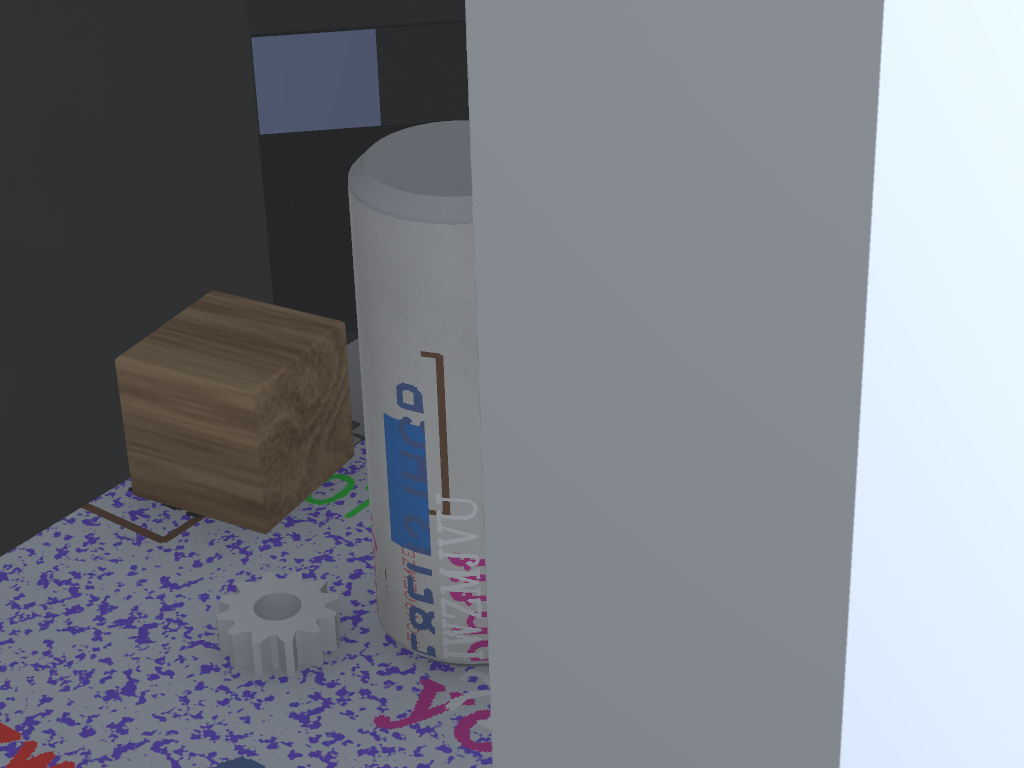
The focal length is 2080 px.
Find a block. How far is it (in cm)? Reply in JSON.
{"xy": [236, 409], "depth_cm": 57.8}
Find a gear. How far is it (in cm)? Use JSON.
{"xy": [279, 623], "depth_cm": 54.1}
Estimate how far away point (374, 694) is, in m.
0.532
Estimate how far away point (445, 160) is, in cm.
49.2
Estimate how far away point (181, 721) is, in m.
0.524
